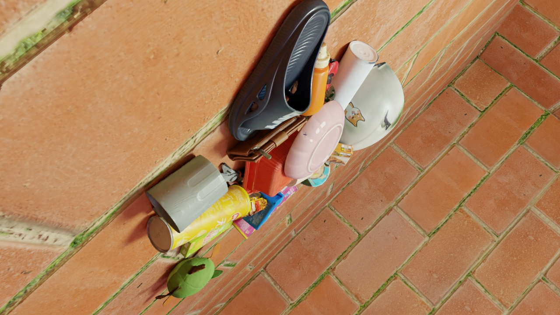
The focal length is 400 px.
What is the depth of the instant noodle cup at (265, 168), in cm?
88.5
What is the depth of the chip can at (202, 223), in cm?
78.7
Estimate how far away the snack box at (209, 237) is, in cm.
102.7
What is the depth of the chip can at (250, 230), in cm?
117.7
